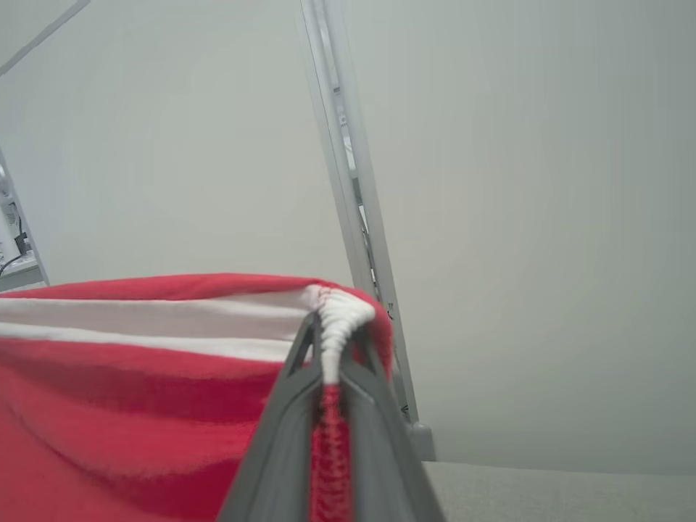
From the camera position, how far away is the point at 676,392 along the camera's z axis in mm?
537

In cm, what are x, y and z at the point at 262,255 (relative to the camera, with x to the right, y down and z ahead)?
(-18.7, -1.2, 76.3)

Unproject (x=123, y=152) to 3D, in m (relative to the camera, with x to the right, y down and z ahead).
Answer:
(-0.541, -0.262, 0.846)

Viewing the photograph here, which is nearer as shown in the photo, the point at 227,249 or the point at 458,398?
the point at 458,398

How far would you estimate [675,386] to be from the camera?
0.54 m

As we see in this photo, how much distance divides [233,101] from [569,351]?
76.2cm

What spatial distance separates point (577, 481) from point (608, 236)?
0.35 m

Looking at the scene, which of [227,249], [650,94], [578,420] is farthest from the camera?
[227,249]

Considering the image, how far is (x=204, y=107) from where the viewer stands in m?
0.75

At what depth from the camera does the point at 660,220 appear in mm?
516

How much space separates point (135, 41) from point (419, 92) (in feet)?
2.05

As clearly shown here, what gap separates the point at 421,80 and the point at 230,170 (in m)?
0.41

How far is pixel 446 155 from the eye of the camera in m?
0.61

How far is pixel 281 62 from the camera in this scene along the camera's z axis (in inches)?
26.52

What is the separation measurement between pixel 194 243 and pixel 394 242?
0.47 meters

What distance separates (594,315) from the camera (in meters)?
0.56

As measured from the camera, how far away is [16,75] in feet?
2.51

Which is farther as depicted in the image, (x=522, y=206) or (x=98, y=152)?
(x=98, y=152)

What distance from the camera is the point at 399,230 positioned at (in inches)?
25.98

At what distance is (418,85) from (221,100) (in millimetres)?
392

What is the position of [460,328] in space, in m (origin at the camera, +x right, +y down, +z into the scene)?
(0.200, 0.123, 0.647)

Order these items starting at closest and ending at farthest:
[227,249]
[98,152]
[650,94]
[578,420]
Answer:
1. [650,94]
2. [578,420]
3. [227,249]
4. [98,152]
